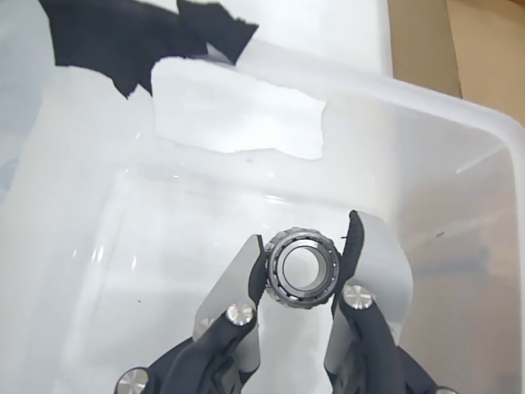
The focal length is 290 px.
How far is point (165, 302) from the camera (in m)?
0.158
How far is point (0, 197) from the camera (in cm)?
14.7
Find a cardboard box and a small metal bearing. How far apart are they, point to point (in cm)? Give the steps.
Cardboard box: pixel (492, 22), depth ~ 26.1 cm
Small metal bearing: pixel (300, 296), depth ~ 11.9 cm
Difference in the image plane ~ 31.1 cm
Depth difference = 26.1 - 11.9 = 14.2 cm
Total distance = sqrt(difference in the image plane**2 + depth difference**2) = sqrt(31.1**2 + 14.2**2) = 34.2 cm
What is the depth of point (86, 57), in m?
0.095
